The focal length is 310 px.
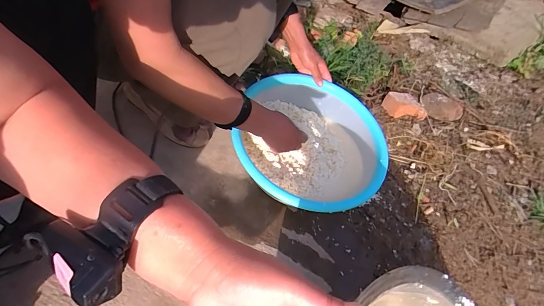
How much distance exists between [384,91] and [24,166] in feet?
3.46

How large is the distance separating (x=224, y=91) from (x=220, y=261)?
1.063 ft

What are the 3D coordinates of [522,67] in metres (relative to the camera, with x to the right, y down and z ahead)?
(0.919, -0.314, 1.150)

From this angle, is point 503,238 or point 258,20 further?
point 503,238

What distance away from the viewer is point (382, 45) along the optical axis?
4.373ft

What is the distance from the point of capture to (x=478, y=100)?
1063mm

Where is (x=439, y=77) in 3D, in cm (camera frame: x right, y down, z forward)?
(62.5, -28.3, 116.9)

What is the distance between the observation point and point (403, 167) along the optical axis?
88.9cm

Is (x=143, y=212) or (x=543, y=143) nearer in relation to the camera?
(x=143, y=212)

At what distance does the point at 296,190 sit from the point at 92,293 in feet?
1.70

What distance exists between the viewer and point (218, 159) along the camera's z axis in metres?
0.78

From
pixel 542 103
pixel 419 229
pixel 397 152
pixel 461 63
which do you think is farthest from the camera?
pixel 461 63

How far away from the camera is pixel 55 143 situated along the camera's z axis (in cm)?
25.2

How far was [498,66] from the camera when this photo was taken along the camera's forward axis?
1151mm

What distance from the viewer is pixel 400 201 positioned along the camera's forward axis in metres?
0.81

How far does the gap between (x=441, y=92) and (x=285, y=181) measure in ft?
2.34

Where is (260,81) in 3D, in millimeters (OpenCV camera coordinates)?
(-29, -188, 828)

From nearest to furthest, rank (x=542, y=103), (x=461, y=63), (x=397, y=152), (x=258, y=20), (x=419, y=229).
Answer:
1. (x=258, y=20)
2. (x=419, y=229)
3. (x=397, y=152)
4. (x=542, y=103)
5. (x=461, y=63)

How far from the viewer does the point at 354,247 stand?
0.72 m

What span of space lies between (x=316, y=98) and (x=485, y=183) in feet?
1.73

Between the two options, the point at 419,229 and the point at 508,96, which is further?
the point at 508,96

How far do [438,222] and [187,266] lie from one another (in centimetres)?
72.9

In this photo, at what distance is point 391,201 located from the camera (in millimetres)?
814
